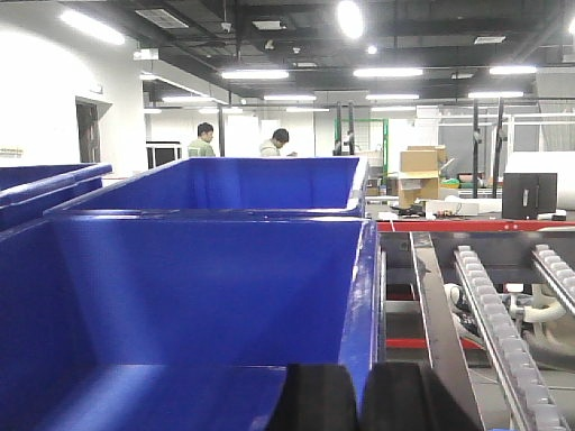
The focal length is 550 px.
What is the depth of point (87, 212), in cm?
60.6
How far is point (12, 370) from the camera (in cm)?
52.8
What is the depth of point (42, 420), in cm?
53.1
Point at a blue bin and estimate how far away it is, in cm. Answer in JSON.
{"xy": [312, 185], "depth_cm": 102.1}
